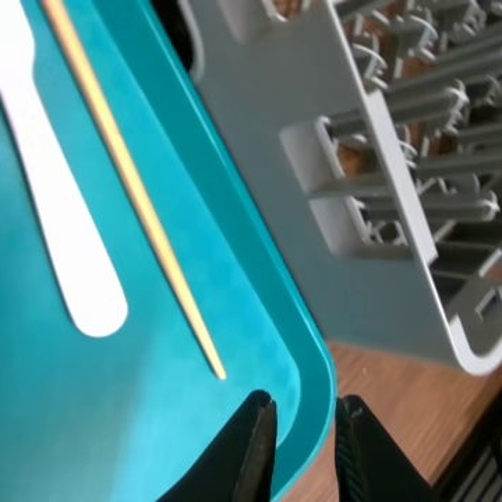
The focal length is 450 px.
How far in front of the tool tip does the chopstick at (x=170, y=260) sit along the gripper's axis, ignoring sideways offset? approx. 11 cm
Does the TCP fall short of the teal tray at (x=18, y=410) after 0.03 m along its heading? yep
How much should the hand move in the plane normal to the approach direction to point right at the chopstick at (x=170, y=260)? left by 6 cm; down by 2 cm
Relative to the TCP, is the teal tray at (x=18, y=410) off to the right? nope
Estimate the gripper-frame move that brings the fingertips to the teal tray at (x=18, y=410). left by 11 cm; down by 6 cm; forward by 6 cm
